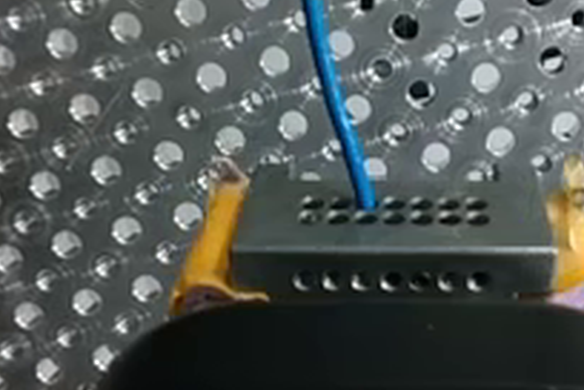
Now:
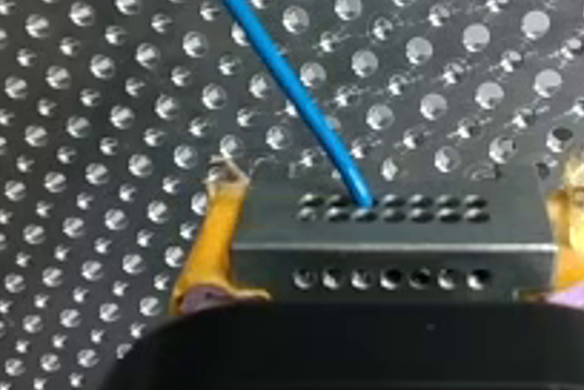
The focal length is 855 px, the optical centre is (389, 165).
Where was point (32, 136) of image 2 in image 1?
out of view
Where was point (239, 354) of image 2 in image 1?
on the gripper
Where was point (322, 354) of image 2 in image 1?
on the gripper
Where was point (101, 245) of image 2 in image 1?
out of view
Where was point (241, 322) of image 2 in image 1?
on the gripper
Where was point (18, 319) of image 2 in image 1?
out of view
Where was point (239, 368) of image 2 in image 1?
on the gripper
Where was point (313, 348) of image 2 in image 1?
on the gripper
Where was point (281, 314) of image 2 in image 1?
on the gripper
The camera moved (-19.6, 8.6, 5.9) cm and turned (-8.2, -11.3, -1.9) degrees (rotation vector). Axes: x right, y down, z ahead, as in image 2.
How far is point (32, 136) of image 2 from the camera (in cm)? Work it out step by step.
Same point in image 1: out of view, so can't triangulate
Depth ≈ 34.4 cm
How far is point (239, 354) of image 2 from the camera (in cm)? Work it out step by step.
Same point in image 1: it moves with the camera, so can't triangulate
Depth ≈ 8.1 cm
